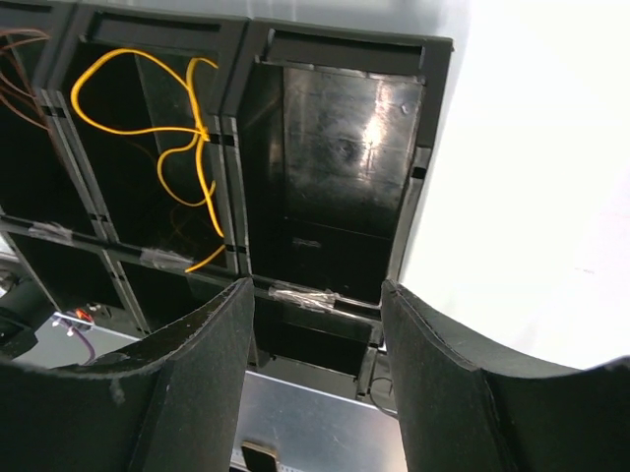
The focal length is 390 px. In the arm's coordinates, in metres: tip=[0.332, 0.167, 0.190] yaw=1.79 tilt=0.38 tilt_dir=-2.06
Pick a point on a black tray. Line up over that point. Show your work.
Black tray: pixel (345, 44)
Where the gripper would land: (387, 126)
Gap right in the picture ≈ -0.025 m
Gap up in the picture ≈ 0.060 m
Picture right, in the arm's axes = (cos(yaw), sin(yaw)) = (cos(1.79), sin(1.79)) = (-0.217, 0.976)
Picture up, in the arm's axes = (-sin(yaw), cos(yaw)) = (-0.976, -0.217)
Move = gap right * picture right + gap up * picture up = -0.025 * (-0.217, 0.976) + 0.060 * (-0.976, -0.217) = (-0.053, -0.037) m
New position = tip + move = (0.332, 0.167) + (-0.053, -0.037) = (0.279, 0.130) m
Length of the move = sqrt((-0.053)^2 + (-0.037)^2) = 0.065 m
Lined up to begin with (within 0.02 m)? 0.065 >= 0.02, so no
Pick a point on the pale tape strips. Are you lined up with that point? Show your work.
Pale tape strips: pixel (304, 294)
Where the gripper would land: (387, 126)
Gap right in the picture ≈ -0.040 m
Gap up in the picture ≈ -0.108 m
Picture right, in the arm's axes = (cos(yaw), sin(yaw)) = (cos(1.79), sin(1.79)) = (-0.217, 0.976)
Picture up, in the arm's axes = (-sin(yaw), cos(yaw)) = (-0.976, -0.217)
Move = gap right * picture right + gap up * picture up = -0.040 * (-0.217, 0.976) + (-0.108) * (-0.976, -0.217) = (0.114, -0.016) m
New position = tip + move = (0.332, 0.167) + (0.114, -0.016) = (0.446, 0.151) m
Length of the move = sqrt(0.114^2 + (-0.016)^2) = 0.115 m
Lined up (within 0.02 m)? 0.115 >= 0.02, so no
